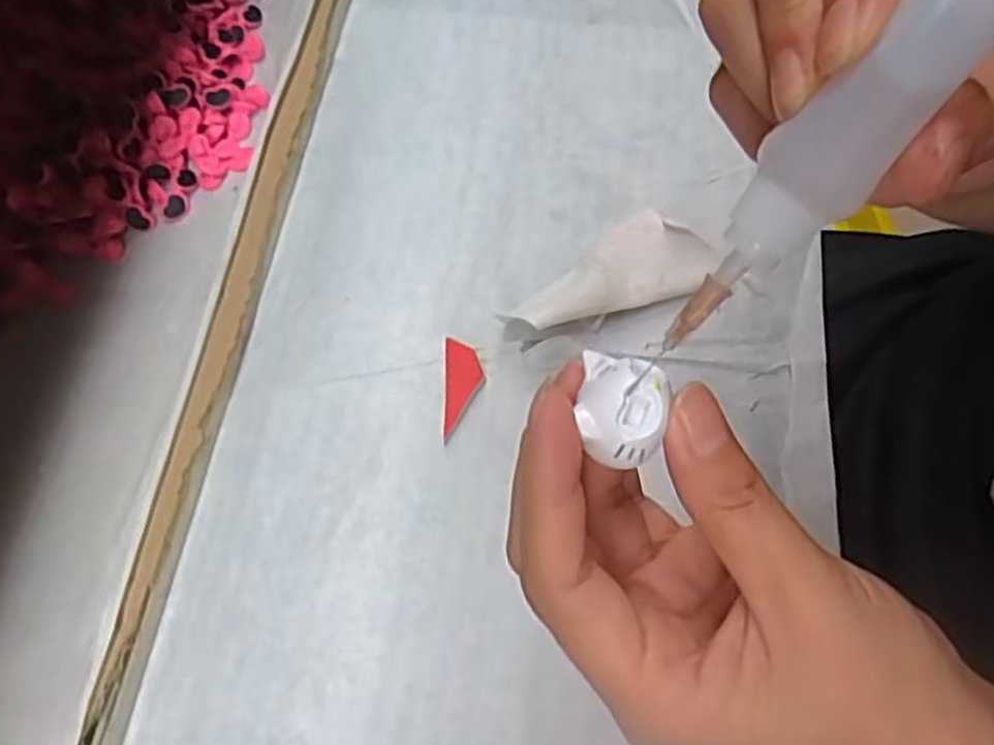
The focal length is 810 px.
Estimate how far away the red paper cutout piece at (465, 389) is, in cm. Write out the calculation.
Edges: (451, 336), (448, 440)
Real size ≈ 4.0 cm
Apparent size = √((451 − 448)² + (440 − 336)²) = 104 px
Depth = focal length × real size / apparent size = 810 × 4.0 / 104 = 31.2 cm
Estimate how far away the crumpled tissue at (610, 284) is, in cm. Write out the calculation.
Edges: (501, 318), (719, 250)
Real size ≈ 9.2 cm
Apparent size = √((719 − 501)² + (318 − 250)²) = 228 px
Depth = focal length × real size / apparent size = 810 × 9.2 / 228 = 32.7 cm
